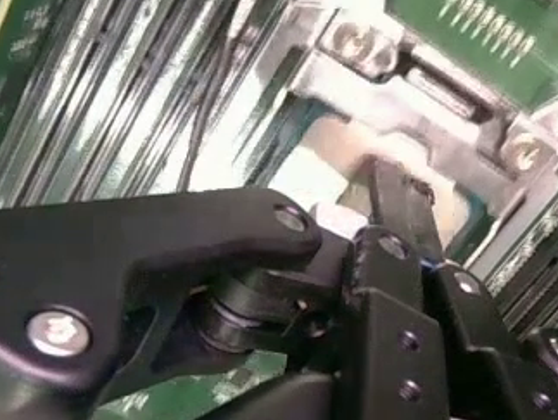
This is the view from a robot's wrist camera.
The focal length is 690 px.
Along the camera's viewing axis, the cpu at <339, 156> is 154 mm out.
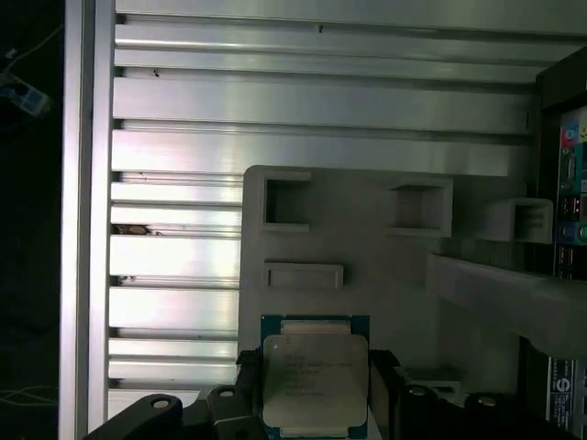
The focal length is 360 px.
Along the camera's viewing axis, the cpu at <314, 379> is 140 mm out.
